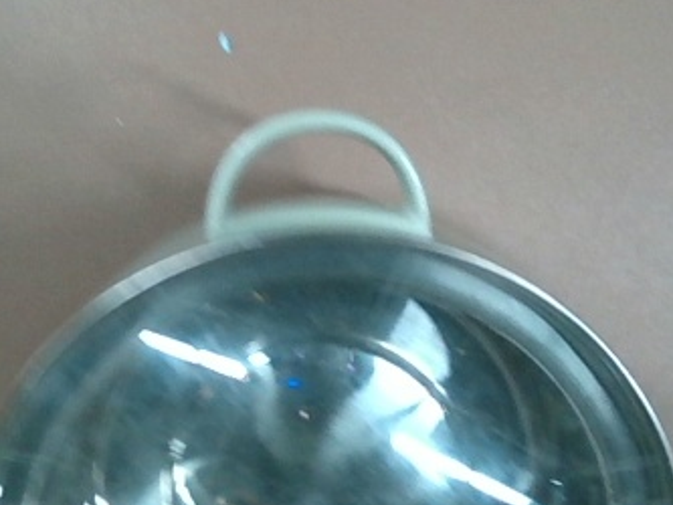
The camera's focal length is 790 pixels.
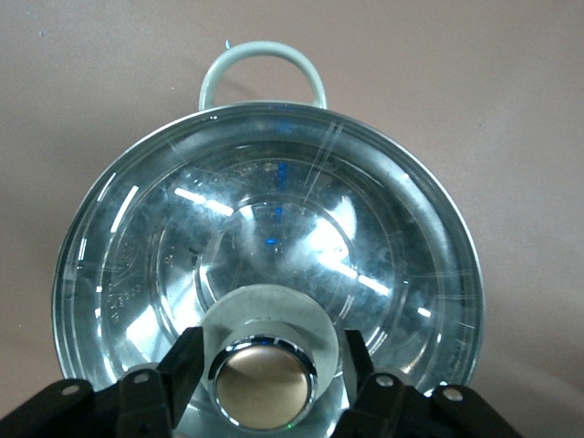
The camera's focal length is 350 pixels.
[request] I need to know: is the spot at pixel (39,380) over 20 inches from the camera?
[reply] No.
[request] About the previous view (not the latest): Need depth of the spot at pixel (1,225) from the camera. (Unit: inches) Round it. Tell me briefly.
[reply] Approximately 14 inches.
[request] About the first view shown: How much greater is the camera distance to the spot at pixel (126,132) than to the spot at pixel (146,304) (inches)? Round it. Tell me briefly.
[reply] That's about 5 inches.
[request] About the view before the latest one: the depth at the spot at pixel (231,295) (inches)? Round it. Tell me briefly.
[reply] 10 inches or so.
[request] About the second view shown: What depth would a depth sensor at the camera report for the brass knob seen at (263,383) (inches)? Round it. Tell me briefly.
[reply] Estimated at 5 inches.
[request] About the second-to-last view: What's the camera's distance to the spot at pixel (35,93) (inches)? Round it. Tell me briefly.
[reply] 14 inches.
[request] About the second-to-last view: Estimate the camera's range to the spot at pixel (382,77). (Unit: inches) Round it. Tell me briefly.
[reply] 15 inches from the camera.
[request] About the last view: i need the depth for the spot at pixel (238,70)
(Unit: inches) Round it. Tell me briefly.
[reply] 12 inches or so.
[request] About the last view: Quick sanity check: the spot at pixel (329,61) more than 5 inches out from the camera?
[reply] Yes.
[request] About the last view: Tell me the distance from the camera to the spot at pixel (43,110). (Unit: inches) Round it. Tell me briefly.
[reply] It's 12 inches away.
